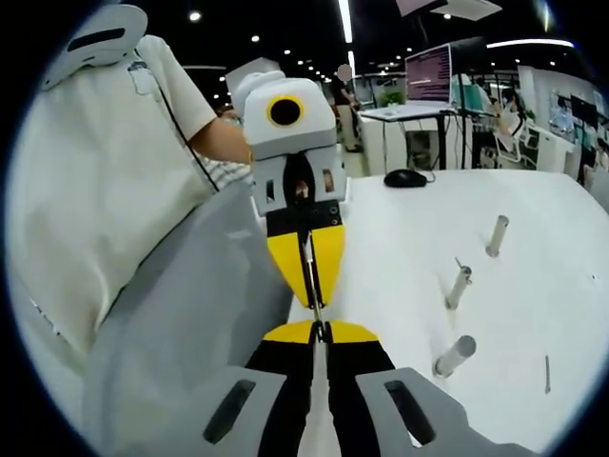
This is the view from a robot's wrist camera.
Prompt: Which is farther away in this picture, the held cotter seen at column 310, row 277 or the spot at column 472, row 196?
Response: The spot at column 472, row 196 is more distant.

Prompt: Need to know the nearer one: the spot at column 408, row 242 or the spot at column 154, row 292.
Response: Should be the spot at column 154, row 292.

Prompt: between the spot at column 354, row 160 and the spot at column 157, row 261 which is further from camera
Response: The more distant is the spot at column 354, row 160.

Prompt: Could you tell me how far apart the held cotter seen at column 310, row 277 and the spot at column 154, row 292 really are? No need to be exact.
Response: About 17 cm.

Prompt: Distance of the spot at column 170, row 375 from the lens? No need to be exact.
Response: Roughly 13 cm from the viewpoint.

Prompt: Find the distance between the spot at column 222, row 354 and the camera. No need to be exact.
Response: 19 cm, roughly.

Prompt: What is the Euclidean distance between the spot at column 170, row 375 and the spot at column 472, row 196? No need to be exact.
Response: roughly 61 cm

